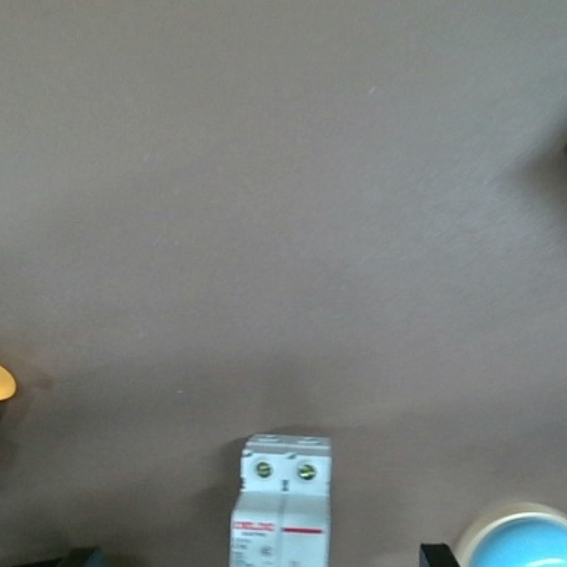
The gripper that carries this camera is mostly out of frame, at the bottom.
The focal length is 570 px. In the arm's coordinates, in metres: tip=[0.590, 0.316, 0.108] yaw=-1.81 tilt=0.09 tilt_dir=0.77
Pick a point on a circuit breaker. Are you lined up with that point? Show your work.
Circuit breaker: pixel (281, 533)
Spot straight below the gripper: (282, 488)
Offset right in the picture ≈ 0.001 m
Offset up in the picture ≈ -0.011 m
Picture right, in the arm's axes = (cos(yaw), sin(yaw)) = (cos(-1.81), sin(-1.81)) = (-0.237, -0.972)
Picture up, in the arm's axes = (-sin(yaw), cos(yaw)) = (0.972, -0.237)
Move = offset right · picture right + offset up · picture up = 0.001 · (-0.237, -0.972) + (-0.011) · (0.972, -0.237) = (-0.011, 0.002) m
Goal = tip + move = (0.590, 0.316) + (-0.011, 0.002) = (0.579, 0.318) m
Distance to move = √((-0.011)² + 0.002²) = 0.011 m
Lined up (within 0.02 m)? 0.011 < 0.02, so yes
